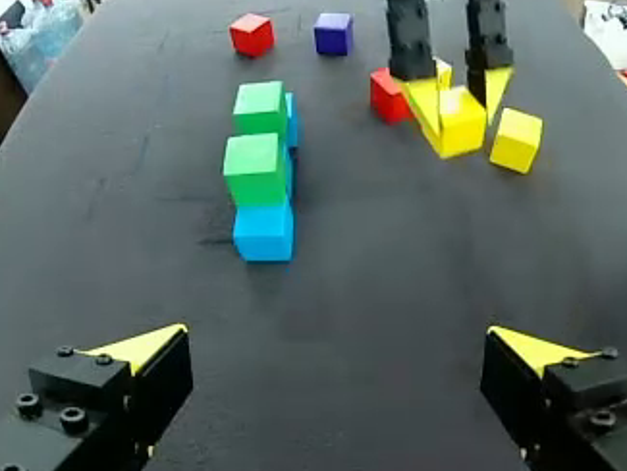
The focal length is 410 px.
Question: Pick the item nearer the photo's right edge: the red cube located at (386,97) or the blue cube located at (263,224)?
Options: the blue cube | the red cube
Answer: the red cube

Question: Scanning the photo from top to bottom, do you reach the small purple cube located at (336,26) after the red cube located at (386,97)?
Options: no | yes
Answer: no

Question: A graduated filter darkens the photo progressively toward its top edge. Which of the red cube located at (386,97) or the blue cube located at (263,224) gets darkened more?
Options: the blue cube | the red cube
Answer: the red cube

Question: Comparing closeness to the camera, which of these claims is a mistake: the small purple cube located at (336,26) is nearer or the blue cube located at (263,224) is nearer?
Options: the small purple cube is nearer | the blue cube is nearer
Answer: the small purple cube is nearer

